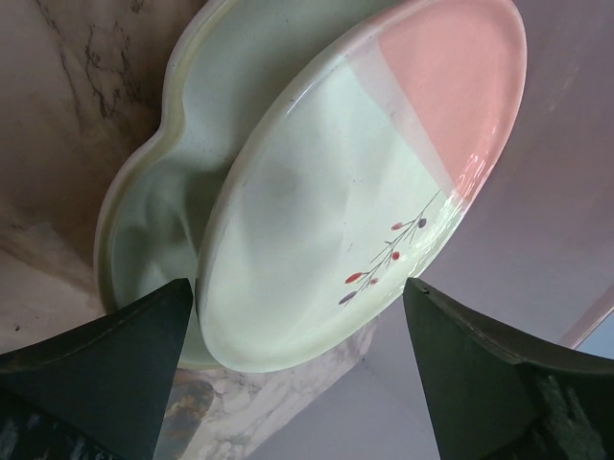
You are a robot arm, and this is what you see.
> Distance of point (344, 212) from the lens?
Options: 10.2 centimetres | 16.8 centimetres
16.8 centimetres
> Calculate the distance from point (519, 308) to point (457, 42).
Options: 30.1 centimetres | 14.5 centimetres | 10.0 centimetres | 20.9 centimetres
20.9 centimetres
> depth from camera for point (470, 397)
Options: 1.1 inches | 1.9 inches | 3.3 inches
3.3 inches
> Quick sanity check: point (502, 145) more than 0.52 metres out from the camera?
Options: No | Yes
No
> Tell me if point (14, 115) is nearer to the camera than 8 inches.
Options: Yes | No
Yes
